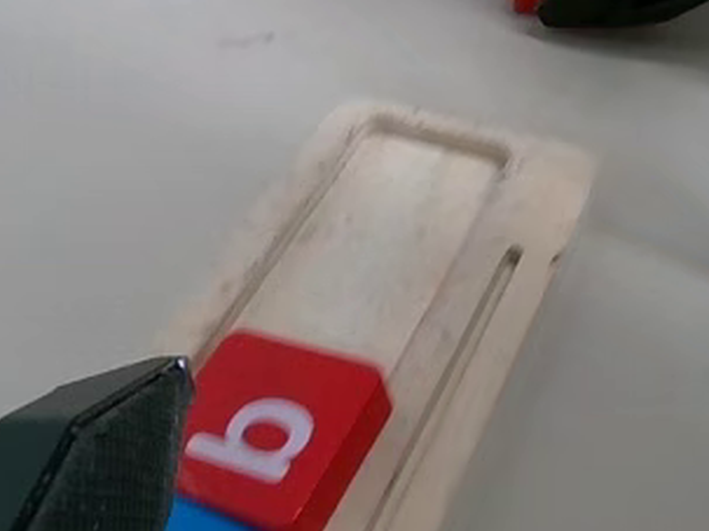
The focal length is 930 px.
- the depth at the spot at pixel <90, 452>? Round it.
- 8 cm.
- What distance is the spot at pixel <375, 450> from the camera at? Round it.
- 14 cm.
- In this image, which is closer: the spot at pixel <515, 382> or the spot at pixel <288, 459>?
- The spot at pixel <288, 459>.
